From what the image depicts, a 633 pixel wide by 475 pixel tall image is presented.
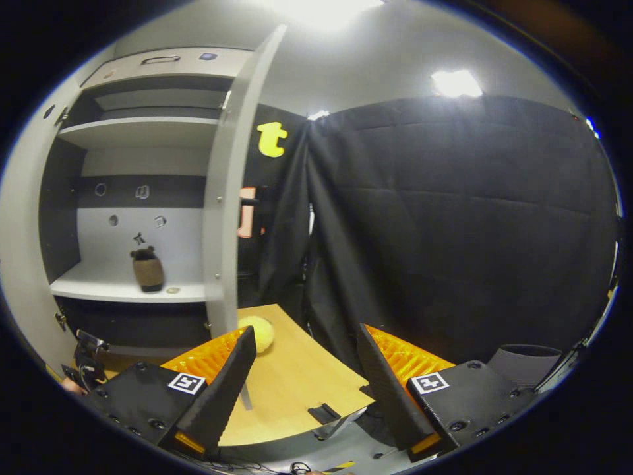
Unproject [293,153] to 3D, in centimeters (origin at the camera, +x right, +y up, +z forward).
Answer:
(-15.2, 64.6, 131.2)

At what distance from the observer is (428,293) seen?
0.734 metres

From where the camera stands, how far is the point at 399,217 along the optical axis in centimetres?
84.9

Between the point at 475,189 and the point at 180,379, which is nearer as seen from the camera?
the point at 180,379

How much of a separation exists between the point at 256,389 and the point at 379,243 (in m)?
0.805

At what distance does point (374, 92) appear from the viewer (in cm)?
99.0

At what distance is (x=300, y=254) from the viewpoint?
128.9cm

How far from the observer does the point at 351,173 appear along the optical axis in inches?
41.21

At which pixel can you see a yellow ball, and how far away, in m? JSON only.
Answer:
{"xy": [261, 331], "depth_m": 0.660}

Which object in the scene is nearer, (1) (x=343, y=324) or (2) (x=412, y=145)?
(2) (x=412, y=145)

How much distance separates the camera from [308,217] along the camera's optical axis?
1.301 metres

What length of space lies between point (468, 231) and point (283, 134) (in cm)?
123.1

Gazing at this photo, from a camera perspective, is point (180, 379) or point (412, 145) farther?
point (412, 145)

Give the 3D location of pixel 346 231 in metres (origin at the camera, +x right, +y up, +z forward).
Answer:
(0.158, 0.037, 1.091)

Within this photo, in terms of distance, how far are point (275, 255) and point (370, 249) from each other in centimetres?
62.4

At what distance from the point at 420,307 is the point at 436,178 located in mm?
602

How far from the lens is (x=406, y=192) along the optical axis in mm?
825

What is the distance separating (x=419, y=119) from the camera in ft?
2.486
